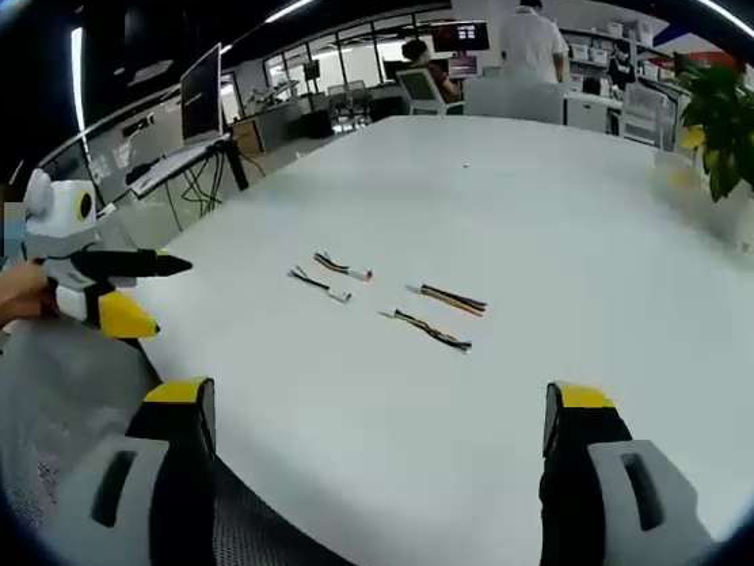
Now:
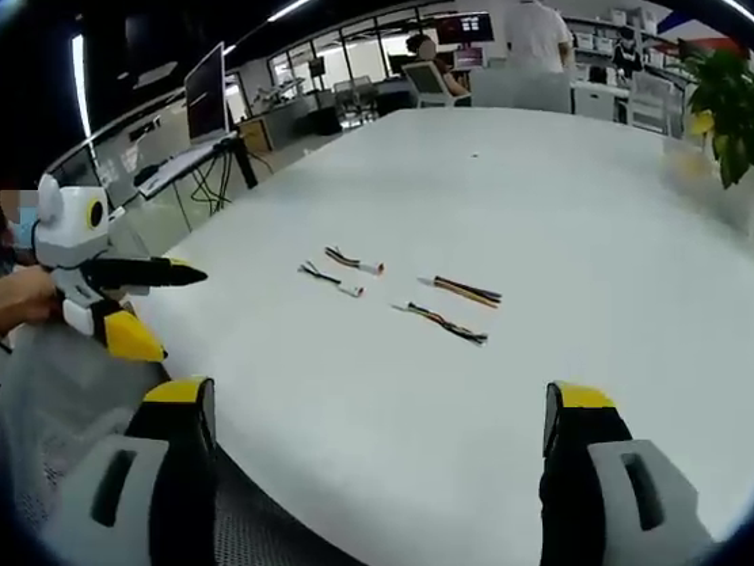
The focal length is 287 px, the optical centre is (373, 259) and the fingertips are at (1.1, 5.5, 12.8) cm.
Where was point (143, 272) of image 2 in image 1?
[130, 263]
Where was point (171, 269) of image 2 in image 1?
[157, 259]
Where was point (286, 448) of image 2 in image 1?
[276, 450]
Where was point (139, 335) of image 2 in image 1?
[134, 314]
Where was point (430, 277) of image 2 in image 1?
[418, 285]
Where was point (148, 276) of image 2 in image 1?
[135, 267]
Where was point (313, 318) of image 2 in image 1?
[302, 322]
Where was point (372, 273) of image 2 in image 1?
[360, 279]
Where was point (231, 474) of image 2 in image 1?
[222, 474]
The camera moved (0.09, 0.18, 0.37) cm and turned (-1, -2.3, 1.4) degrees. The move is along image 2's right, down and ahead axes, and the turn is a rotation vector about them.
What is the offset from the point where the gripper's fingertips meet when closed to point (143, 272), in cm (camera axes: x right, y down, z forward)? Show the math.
Same point in image 1: (130, 263)
Lens distortion: too large to triangulate
Depth by eye ≈ 20.5 cm
Right of the camera ≈ -21.7 cm
Down from the camera ≈ 1.2 cm
Offset = (right, down, depth) - fingertips = (-21.7, 1.2, 20.5) - (1.1, 5.5, 12.8) = (-22.8, -4.3, 7.7) cm
Is that point where the fingertips would close? no
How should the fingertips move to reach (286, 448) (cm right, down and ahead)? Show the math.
Same point in image 1: (276, 450)
Lens distortion: too large to triangulate
Depth by eye ≈ 16.9 cm
Right of the camera ≈ -6.3 cm
Down from the camera ≈ 13.8 cm
Offset = (right, down, depth) - fingertips = (-6.3, 13.8, 16.9) - (1.1, 5.5, 12.8) = (-7.4, 8.3, 4.1) cm
Is that point where the fingertips would close? no
